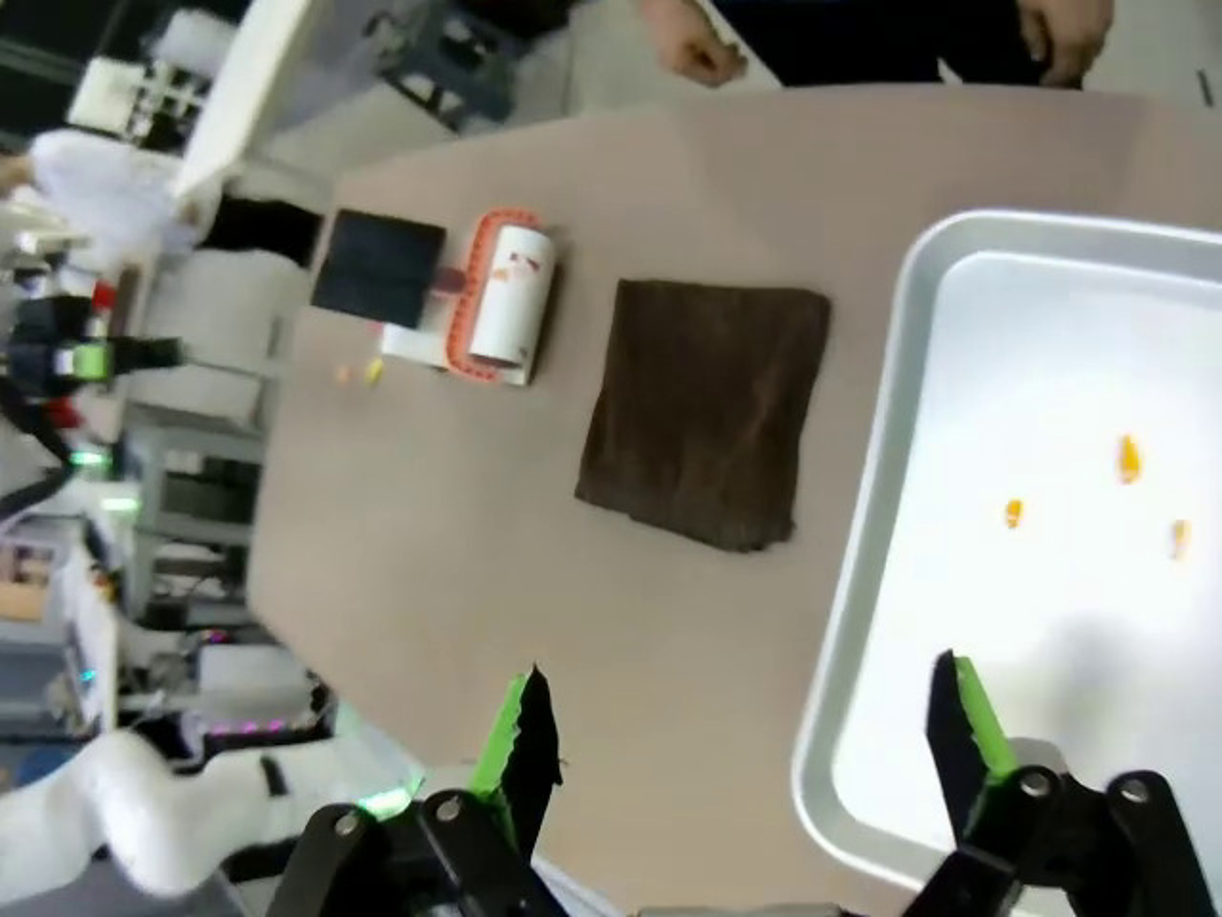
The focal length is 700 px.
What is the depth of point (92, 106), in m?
3.260
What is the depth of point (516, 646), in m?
0.523
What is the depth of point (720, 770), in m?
0.401
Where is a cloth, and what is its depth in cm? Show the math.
Location: (711, 371)
Endpoints: (680, 534), (723, 289)
Size in pixels = √((723 − 680)² + (534 − 289)²) = 249 px
Actual size ≈ 15.8 cm
Distance = focal length × actual size / size in pixels = 700 × 15.8 / 249 = 44.4 cm
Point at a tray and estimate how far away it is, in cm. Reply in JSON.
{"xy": [1051, 339], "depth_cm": 30.7}
